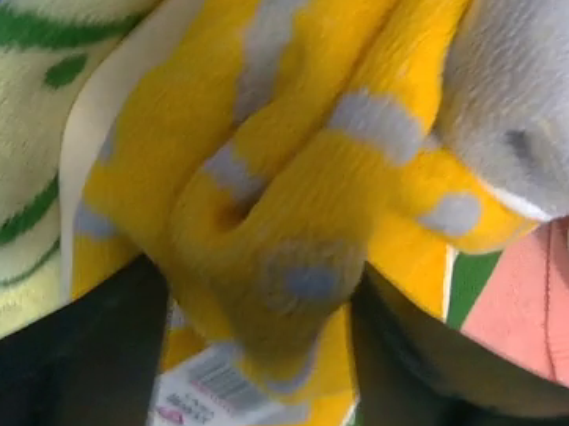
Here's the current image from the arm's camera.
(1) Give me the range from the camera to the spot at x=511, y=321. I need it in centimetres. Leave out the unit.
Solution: 22
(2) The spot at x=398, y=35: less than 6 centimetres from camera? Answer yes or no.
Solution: no
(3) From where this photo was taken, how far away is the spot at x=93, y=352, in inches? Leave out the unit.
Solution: 4
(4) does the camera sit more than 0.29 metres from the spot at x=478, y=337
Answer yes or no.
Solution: no
